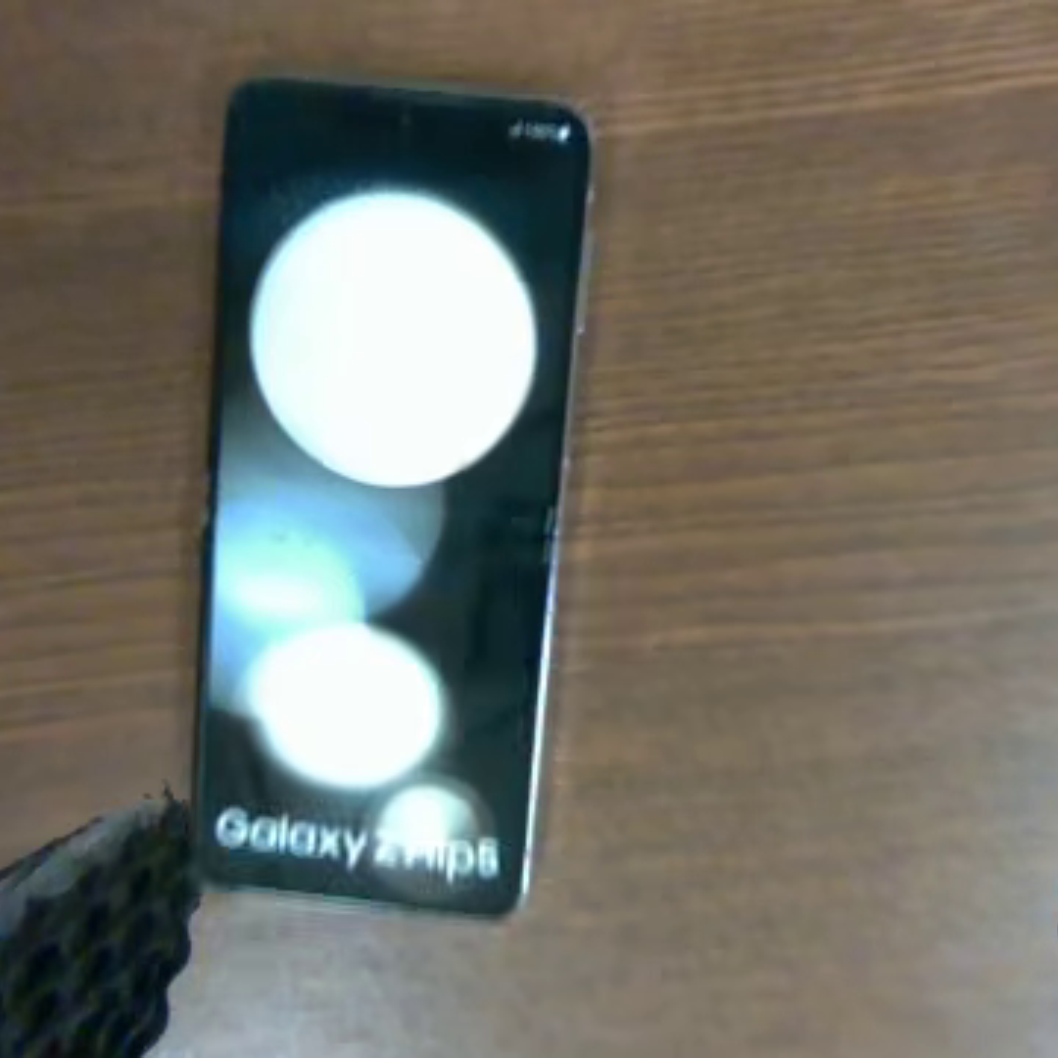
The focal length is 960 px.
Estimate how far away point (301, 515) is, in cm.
19.6
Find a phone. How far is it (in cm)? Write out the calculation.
Pixel: (407, 192)
Endpoints: (358, 898), (412, 88)
Size in pixels = sqrt((412 - 358)^2 + (898 - 88)^2) = 812 px
Real size: about 16.6 cm
Depth = focal length * real size / size in pixels = 960 * 16.6 / 812 = 19.6 cm
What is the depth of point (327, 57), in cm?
19.1
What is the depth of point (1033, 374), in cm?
19.5
